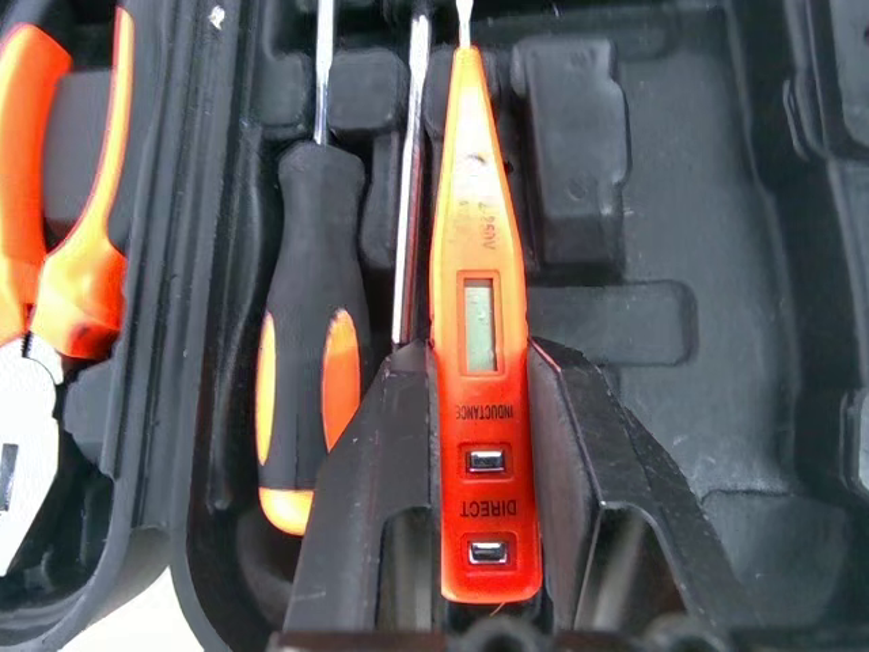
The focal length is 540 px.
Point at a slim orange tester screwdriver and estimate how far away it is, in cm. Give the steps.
Location: (475, 258)
Endpoints: (429, 304), (525, 300)
Span in pixels = √((525 − 429)² + (304 − 300)²) = 96 px
True span ≈ 1.7 cm
Depth = focal length × true span ÷ span in pixels = 540 × 1.7 ÷ 96 = 9.6 cm
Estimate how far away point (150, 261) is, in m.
0.114
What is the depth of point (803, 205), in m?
0.105
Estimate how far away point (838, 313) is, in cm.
9.7
